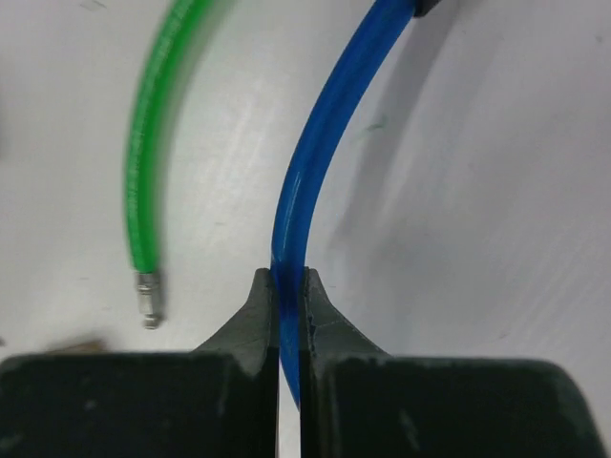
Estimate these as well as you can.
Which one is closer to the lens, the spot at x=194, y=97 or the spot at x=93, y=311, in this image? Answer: Going with the spot at x=194, y=97.
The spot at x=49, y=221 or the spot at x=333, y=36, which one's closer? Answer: That's the spot at x=333, y=36.
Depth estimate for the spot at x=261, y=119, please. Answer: It's about 7.1 inches away.
